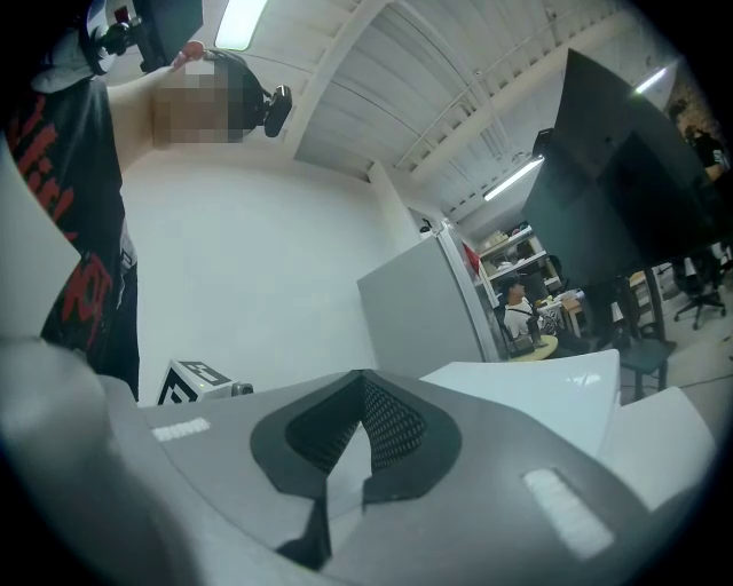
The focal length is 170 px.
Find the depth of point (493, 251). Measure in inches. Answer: 103.3
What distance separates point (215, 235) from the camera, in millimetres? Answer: 754
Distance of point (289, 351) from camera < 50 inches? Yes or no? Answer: yes
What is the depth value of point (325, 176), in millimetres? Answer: 1489
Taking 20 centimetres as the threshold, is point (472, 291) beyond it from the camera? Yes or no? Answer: yes
